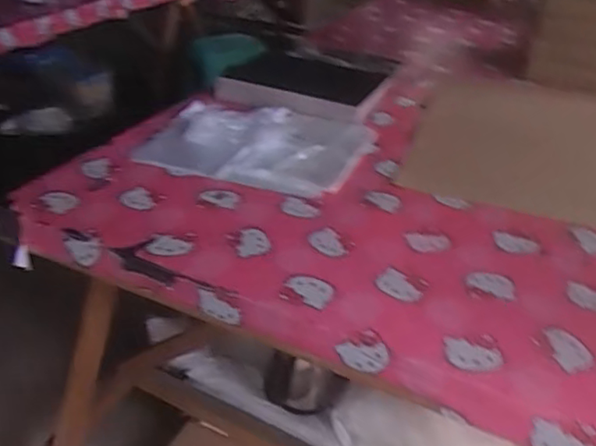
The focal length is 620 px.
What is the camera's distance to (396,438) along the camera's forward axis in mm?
1486

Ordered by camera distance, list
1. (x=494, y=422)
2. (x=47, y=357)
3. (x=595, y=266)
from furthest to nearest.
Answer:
(x=47, y=357) → (x=595, y=266) → (x=494, y=422)

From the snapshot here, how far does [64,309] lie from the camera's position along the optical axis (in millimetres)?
2004

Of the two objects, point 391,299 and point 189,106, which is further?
point 189,106

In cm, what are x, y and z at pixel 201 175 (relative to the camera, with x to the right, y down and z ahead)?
(-20.5, -10.2, 132.8)

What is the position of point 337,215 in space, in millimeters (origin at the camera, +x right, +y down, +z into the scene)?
(77, -14, 1216)

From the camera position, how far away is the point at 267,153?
4.572 ft

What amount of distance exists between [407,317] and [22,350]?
154.8 centimetres

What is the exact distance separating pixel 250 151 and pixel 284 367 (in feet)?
1.877

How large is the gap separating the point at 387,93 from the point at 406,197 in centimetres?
57.5

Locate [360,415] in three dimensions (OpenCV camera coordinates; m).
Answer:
(0.153, 0.473, 1.535)

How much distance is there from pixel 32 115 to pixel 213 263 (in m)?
2.001

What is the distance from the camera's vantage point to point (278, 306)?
3.193 ft

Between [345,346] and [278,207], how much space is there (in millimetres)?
346

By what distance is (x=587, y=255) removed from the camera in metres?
1.124

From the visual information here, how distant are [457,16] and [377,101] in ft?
4.368

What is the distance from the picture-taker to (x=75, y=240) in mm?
1118

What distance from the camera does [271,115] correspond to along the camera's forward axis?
5.080ft

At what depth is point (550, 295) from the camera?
1024 mm

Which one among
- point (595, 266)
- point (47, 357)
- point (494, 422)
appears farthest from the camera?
point (47, 357)

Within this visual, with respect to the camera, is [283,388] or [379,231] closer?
[379,231]

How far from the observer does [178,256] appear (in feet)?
3.528

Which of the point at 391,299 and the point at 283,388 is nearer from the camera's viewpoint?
the point at 391,299
